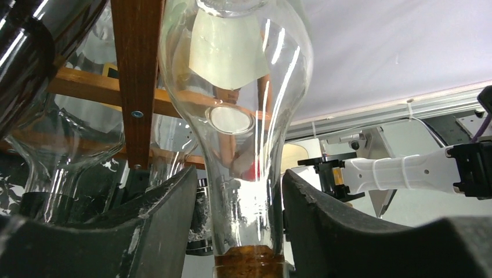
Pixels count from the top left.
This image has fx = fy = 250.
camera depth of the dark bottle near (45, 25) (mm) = 121
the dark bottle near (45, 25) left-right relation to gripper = left
